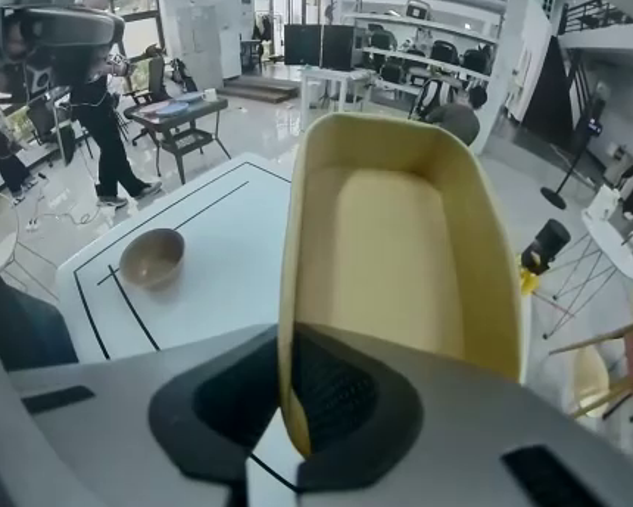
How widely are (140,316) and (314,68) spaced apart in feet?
8.69

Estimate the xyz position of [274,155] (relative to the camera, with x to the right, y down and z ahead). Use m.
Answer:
(-0.425, -1.008, 2.108)

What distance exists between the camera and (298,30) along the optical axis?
1.62 metres

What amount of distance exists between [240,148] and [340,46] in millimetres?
1540

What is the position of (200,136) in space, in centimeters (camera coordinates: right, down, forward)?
(-102.0, -101.9, 161.9)

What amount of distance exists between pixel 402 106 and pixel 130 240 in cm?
364.0

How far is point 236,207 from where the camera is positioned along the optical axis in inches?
17.91

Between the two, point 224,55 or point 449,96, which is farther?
point 224,55

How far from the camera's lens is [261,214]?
0.45 m

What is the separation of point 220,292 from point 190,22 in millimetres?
5161

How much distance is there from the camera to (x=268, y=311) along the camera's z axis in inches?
13.15

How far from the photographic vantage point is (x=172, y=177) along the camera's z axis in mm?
1796

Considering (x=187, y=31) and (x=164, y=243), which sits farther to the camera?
(x=187, y=31)

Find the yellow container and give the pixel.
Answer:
[401, 238]

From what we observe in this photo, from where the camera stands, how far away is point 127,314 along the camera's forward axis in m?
0.29

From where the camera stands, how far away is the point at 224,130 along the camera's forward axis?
2.46 metres

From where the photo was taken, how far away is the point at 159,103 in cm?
128.1

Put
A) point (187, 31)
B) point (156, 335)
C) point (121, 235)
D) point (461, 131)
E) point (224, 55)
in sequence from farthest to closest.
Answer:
point (224, 55)
point (187, 31)
point (461, 131)
point (121, 235)
point (156, 335)
